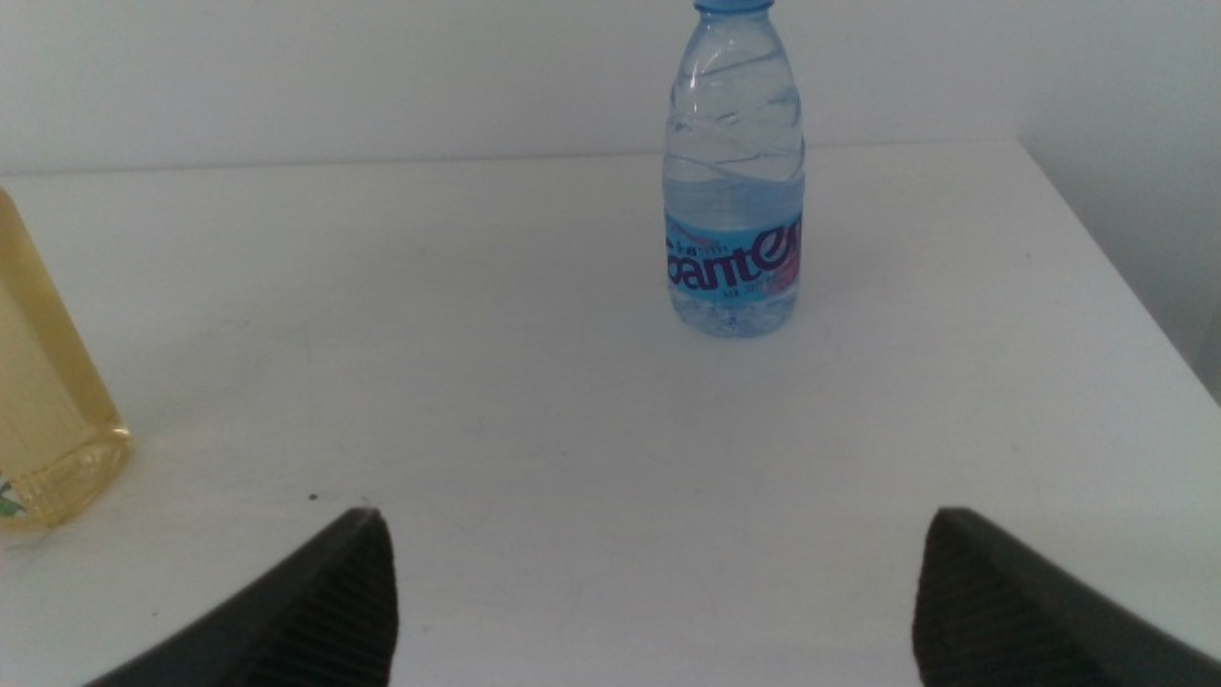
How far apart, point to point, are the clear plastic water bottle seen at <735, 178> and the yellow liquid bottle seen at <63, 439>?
The distance of the clear plastic water bottle seen at <735, 178> from the yellow liquid bottle seen at <63, 439> is about 29.1 cm.
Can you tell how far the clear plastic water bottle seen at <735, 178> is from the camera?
The estimated depth of the clear plastic water bottle seen at <735, 178> from the camera is 36.3 cm.
